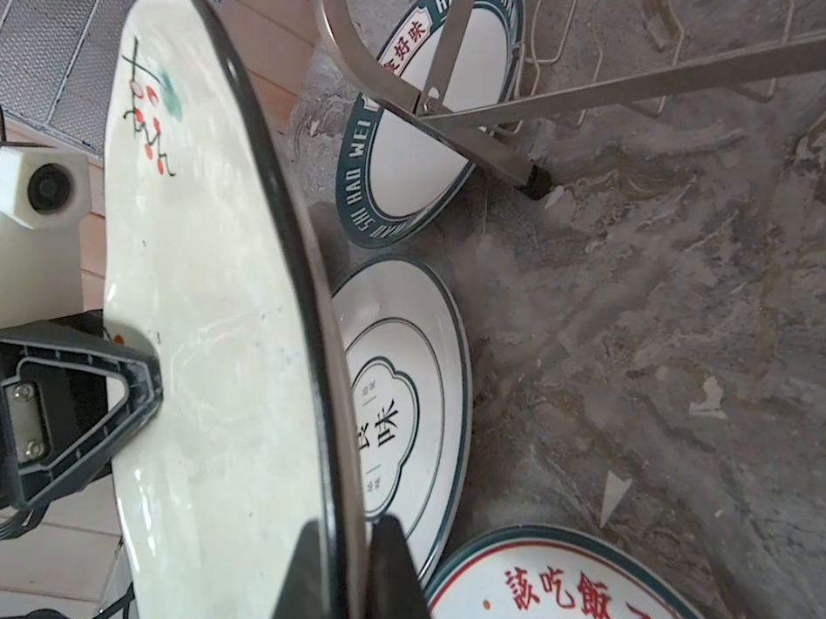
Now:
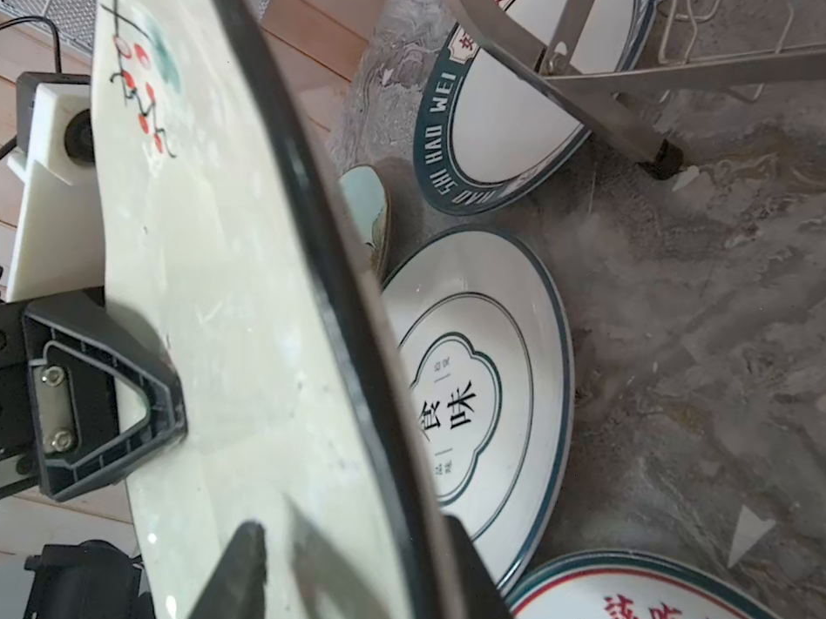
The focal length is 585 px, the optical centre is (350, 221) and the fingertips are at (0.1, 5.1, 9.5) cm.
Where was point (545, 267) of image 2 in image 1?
[447, 287]
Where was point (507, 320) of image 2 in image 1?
[421, 339]
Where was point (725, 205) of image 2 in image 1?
[583, 217]
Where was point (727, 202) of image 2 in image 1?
[585, 214]
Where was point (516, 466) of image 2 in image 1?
[433, 469]
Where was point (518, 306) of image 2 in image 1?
[429, 324]
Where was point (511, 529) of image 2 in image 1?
[429, 527]
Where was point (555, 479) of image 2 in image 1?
[459, 473]
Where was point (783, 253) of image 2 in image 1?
[627, 252]
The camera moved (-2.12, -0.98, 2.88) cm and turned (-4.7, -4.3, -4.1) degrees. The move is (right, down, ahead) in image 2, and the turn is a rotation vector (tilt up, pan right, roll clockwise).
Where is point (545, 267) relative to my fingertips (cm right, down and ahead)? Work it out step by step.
In image 1: (447, 287)
Lens distortion: small
Without the rotation = (447, 287) rotated by (4.7, 4.3, 4.1) degrees = (489, 248)
Disparity in x = 489 − 545 = -56 px
Pixels from centre = 489 − 350 = 139 px
Depth = (focal length × move right − pixels from centre × move ahead) ÷ disparity = (585 × (-2.12) − 139 × 2.88) ÷ (-56) = (-1240.2 − 400.32) ÷ (-56) = -1640.52 ÷ (-56) = 29.3 cm
Right of the camera = (x − centre x) × depth ÷ focal length = (545 − 350) × 29.3 ÷ 585 = 9.8 cm
Down from the camera = (y − centre y) × depth ÷ focal length = (267 − 221) × 29.3 ÷ 585 = 2.3 cm
Offset = (right, down, depth) − fingertips = (9.8, 2.3, 29.3) − (0.1, 5.1, 9.5) = (9.7, -2.8, 19.8) cm
Would the fingertips close on that exact spot? no
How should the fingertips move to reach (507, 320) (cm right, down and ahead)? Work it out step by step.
In image 1: (421, 339)
Lens distortion: small
Without the rotation = (421, 339) rotated by (4.7, 4.3, 4.1) degrees = (458, 297)
Disparity in x = 458 − 507 = -49 px
Pixels from centre = 458 − 350 = 108 px
Depth = (focal length × move right − pixels from centre × move ahead) ÷ disparity = (585 × (-2.12) − 108 × 2.88) ÷ (-49) = (-1240.2 − 311.04) ÷ (-49) = -1551.24 ÷ (-49) = 31.7 cm
Right of the camera ≈ 8.5 cm
Down from the camera ≈ 5.0 cm
Offset = (right, down, depth) − fingertips = (8.5, 5.0, 31.7) − (0.1, 5.1, 9.5) = (8.4, -0.1, 22.2) cm
Would the fingertips close on that exact spot? no
